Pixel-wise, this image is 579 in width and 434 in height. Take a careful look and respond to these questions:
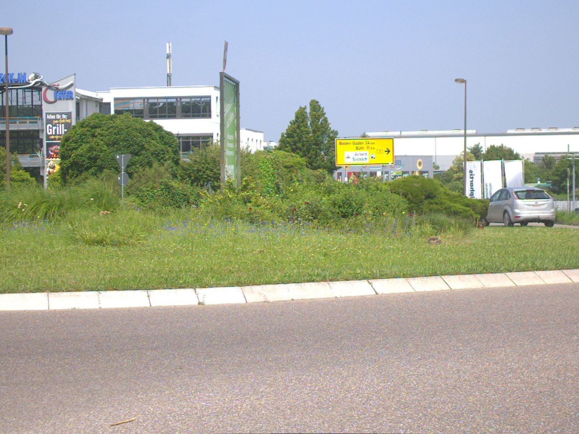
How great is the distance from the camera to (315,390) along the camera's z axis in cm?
834

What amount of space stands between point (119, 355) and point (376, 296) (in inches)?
182

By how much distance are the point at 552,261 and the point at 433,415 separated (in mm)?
8699

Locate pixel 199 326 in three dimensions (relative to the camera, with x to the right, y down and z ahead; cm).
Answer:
(-81, 98, 1120)

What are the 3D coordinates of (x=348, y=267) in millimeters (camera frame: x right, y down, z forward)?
(720, 618, 15159)

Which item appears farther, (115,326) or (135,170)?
(135,170)

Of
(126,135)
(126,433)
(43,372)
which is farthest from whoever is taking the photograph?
(126,135)

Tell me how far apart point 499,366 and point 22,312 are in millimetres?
5218

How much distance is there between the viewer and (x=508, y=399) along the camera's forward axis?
7975 mm

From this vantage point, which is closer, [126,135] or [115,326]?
[115,326]

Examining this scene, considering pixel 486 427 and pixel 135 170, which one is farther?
pixel 135 170

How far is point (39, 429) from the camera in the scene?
721 centimetres

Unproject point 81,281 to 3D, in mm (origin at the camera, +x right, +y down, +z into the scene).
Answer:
(-2222, 685, 13313)

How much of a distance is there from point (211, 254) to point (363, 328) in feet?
18.6

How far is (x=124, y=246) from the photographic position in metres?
17.3

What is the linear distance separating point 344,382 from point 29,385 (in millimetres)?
2172

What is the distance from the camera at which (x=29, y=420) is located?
7507 millimetres

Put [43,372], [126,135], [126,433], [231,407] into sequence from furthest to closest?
[126,135], [43,372], [231,407], [126,433]

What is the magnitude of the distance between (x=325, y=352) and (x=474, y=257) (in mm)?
7522

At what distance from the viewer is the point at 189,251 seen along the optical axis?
16947 millimetres

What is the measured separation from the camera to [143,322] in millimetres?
11548

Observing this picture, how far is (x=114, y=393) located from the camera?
824cm

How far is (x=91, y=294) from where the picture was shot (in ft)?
42.0
